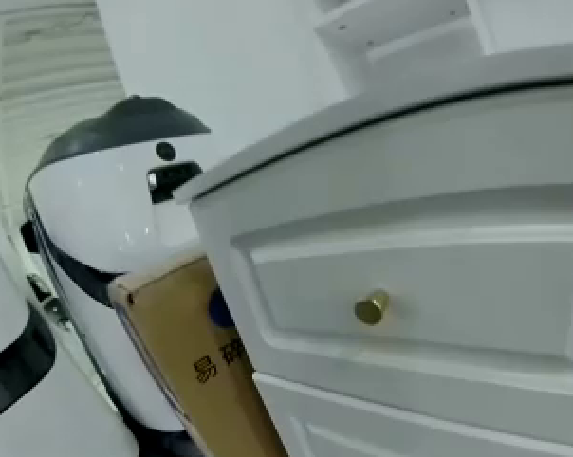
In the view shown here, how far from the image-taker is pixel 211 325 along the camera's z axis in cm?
41.3

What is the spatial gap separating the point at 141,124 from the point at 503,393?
83.3cm

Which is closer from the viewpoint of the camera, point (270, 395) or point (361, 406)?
point (361, 406)

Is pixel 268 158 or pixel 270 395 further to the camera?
pixel 270 395

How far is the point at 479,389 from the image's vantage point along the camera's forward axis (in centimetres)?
15.7

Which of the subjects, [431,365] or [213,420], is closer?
[431,365]

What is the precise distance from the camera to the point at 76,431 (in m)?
0.44

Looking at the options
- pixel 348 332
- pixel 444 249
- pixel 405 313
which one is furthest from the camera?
pixel 348 332

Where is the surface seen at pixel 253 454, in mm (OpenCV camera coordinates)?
(-65, 435, 439)

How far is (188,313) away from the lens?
0.39m

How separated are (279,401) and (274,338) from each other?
9.9 centimetres

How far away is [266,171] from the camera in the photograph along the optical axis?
9.03 inches

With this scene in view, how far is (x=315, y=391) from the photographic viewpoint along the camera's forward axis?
0.880 ft

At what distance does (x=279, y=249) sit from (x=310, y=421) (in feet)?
0.71

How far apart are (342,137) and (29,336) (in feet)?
2.25

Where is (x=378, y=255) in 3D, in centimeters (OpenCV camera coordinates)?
(6.1, 1.6, 19.0)

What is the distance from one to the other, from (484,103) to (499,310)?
11.2cm

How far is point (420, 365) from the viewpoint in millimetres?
186

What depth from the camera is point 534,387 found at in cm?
13.2

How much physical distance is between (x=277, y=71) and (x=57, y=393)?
3.448ft

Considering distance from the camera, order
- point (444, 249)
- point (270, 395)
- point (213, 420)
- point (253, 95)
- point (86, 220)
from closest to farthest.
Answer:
point (444, 249) → point (270, 395) → point (213, 420) → point (86, 220) → point (253, 95)

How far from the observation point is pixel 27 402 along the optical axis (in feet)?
1.23

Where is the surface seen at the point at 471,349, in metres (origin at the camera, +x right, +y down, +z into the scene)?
(0.126, 0.072, 0.161)
